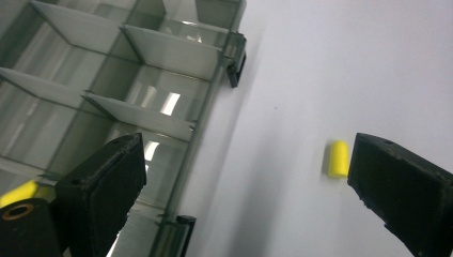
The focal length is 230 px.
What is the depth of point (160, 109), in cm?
16.8
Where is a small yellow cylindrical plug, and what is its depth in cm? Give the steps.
Position in the image: (339, 165)
Edges: (338, 140), (338, 177)
Apparent span = 177 − 140 = 37 px
True span ≈ 2.4 cm
Distance = focal length × true span ÷ apparent span = 230 × 2.4 ÷ 37 = 14.9 cm
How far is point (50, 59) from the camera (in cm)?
17.8
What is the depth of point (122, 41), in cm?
14.6
